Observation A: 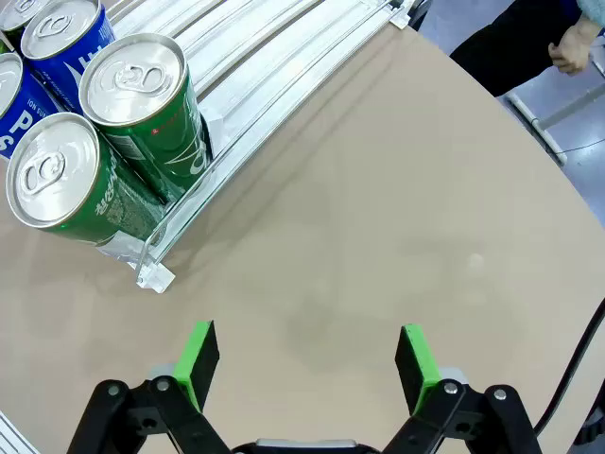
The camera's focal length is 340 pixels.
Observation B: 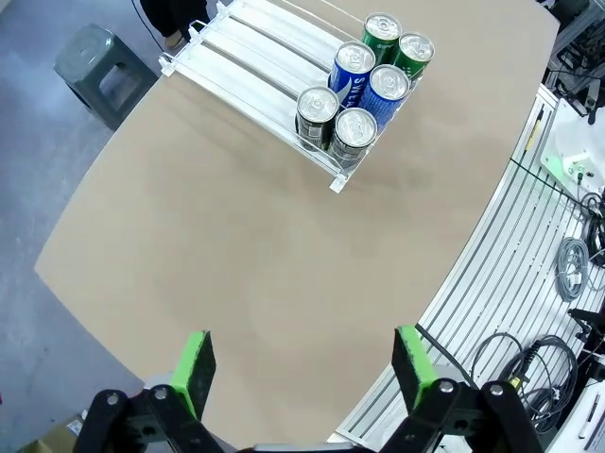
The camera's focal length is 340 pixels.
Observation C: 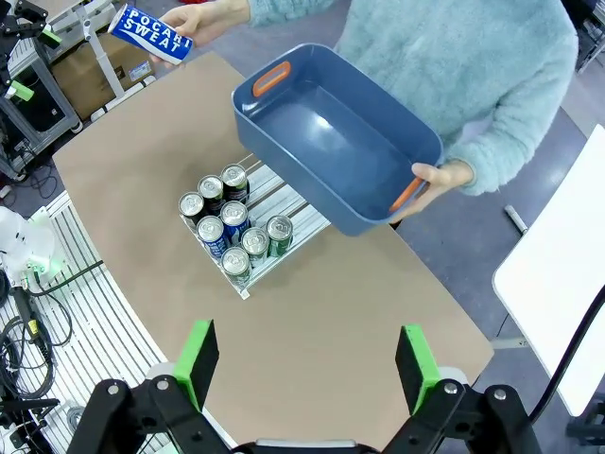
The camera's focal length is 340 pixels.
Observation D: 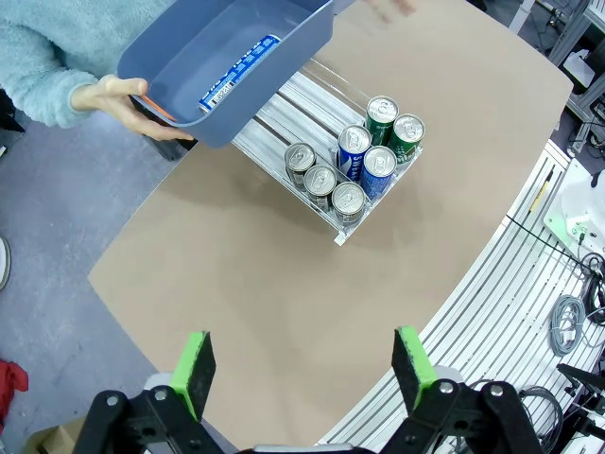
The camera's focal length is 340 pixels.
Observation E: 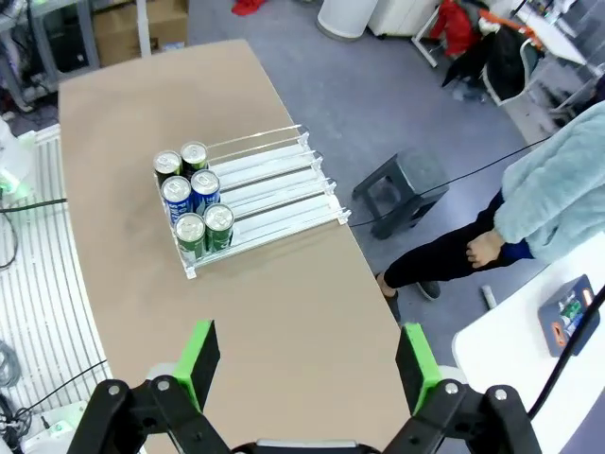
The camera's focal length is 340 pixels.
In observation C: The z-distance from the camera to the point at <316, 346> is 70.7 cm.
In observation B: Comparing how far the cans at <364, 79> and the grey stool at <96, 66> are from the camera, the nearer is the cans.
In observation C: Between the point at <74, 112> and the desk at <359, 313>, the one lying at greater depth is the point at <74, 112>.
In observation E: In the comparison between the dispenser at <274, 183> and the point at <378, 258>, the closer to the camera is the dispenser at <274, 183>.
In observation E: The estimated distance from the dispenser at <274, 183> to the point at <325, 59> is 186.9 cm.
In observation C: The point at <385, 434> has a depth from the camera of 65.7 cm.
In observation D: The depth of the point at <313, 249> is 63.3 cm.
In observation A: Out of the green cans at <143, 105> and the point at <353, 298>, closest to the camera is the green cans at <143, 105>.
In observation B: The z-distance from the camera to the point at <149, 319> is 49.1 cm.
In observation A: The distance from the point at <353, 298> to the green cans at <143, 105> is 20.7 cm.
